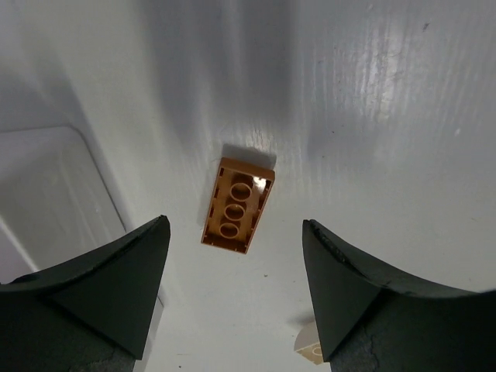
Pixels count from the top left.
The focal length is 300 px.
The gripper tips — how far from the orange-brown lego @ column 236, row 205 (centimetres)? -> 3.2
